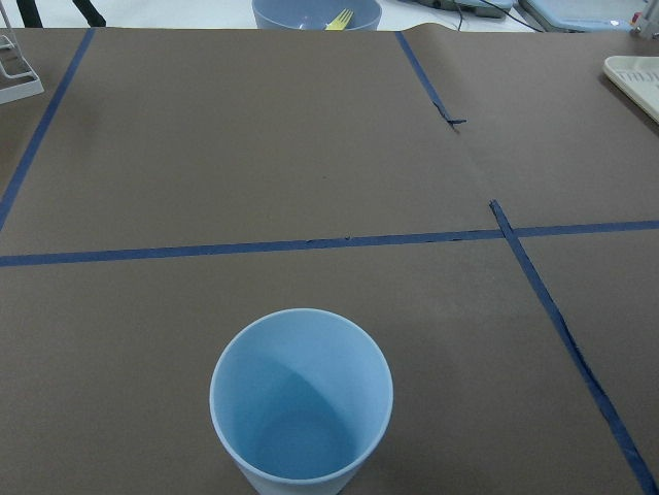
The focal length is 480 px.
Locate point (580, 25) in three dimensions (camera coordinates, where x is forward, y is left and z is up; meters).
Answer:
(0.918, -0.482, 0.433)

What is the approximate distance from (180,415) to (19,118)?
0.362m

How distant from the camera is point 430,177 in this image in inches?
17.31

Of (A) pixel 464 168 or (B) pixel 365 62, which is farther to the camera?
(B) pixel 365 62

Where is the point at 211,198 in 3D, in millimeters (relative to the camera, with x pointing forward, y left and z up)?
(400, 99, 43)

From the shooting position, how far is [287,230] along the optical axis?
0.381 meters

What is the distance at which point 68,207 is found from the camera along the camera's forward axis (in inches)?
15.03

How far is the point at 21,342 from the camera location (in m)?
0.298

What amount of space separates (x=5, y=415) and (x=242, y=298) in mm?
150

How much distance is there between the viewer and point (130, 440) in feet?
0.862

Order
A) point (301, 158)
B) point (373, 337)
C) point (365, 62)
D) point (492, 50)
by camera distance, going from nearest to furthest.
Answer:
point (373, 337) → point (301, 158) → point (365, 62) → point (492, 50)

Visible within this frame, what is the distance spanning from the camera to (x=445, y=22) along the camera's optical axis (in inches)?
37.44

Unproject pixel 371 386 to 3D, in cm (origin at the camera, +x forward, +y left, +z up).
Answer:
(22.8, -2.0, -6.5)

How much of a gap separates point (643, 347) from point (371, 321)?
0.613 ft

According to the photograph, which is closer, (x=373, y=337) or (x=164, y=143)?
(x=373, y=337)

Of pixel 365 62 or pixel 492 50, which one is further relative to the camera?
pixel 492 50

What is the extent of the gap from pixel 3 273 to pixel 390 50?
49.9 centimetres

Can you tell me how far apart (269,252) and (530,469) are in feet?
0.726

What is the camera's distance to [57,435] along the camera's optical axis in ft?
0.859

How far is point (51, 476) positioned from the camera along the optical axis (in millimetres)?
248

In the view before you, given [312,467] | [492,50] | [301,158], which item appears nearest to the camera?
[312,467]

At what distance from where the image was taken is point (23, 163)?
41.5cm

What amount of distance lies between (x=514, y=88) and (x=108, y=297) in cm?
49.7
